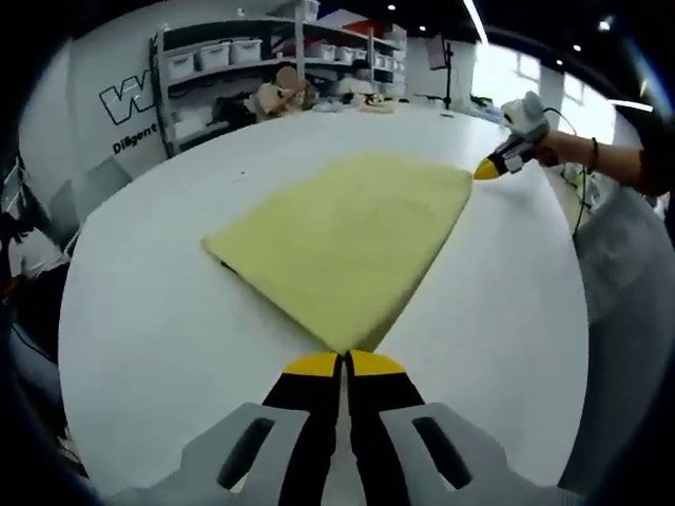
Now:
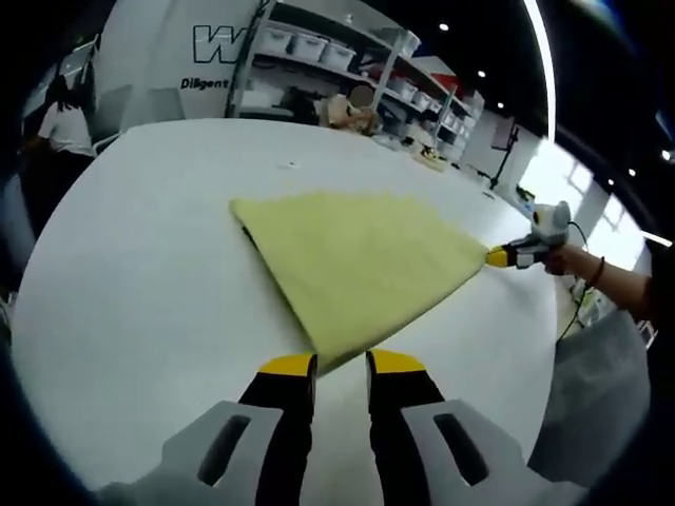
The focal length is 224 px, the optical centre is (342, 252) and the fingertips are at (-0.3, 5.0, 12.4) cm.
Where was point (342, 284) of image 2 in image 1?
[337, 274]
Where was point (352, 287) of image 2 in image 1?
[349, 272]
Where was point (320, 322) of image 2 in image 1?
[326, 321]
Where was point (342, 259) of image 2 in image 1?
[328, 249]
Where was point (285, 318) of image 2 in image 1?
[290, 332]
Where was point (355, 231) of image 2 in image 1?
[331, 212]
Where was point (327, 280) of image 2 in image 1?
[321, 277]
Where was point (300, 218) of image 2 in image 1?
[271, 226]
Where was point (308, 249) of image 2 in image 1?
[290, 254]
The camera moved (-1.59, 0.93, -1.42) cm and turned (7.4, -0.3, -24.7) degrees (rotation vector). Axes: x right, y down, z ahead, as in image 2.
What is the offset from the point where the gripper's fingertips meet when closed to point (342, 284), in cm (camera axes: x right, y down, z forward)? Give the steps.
In image 1: (337, 274)
Lens distortion: small
Corrected for the turn = (337, 274) rotated by (-7.4, 0.3, 24.7) degrees = (323, 299)
Shift in x = 323 - 342 = -19 px
Pixels from centre = 323 - 342 = -19 px
Depth = (focal length * move right - pixels from centre * move ahead) / shift = (224 * (-1.59) - (-19) * (-1.42)) / (-19) = (-356.16 - 26.98) / (-19) = -383.14 / (-19) = 20.2 cm
Right of the camera = (x - centre x) * depth / focal length = (342 - 342) * 20.2 / 224 = 0.0 cm
Down from the camera = (y - centre y) * depth / focal length = (284 - 252) * 20.2 / 224 = 2.9 cm
From the fingertips = (right, down, depth) - fingertips = (0.0, 2.9, 20.2) - (-0.3, 5.0, 12.4) = (0.3, -2.1, 7.8) cm
Between the fingers? no
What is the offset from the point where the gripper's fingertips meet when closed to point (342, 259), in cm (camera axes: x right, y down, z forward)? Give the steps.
In image 1: (328, 249)
Lens distortion: small
Corrected for the turn = (328, 249) rotated by (-7.4, 0.3, 24.7) degrees = (325, 272)
Shift in x = 325 - 342 = -17 px
Pixels from centre = 325 - 342 = -17 px
Depth = (focal length * move right - pixels from centre * move ahead) / shift = (224 * (-1.59) - (-17) * (-1.42)) / (-17) = (-356.16 - 24.14) / (-17) = -380.3 / (-17) = 22.4 cm
Right of the camera = (x - centre x) * depth / focal length = (342 - 342) * 22.4 / 224 = 0.0 cm
Down from the camera = (y - centre y) * depth / focal length = (259 - 252) * 22.4 / 224 = 0.7 cm
From the fingertips = (right, down, depth) - fingertips = (0.0, 0.7, 22.4) - (-0.3, 5.0, 12.4) = (0.3, -4.3, 10.0) cm
Between the fingers? no
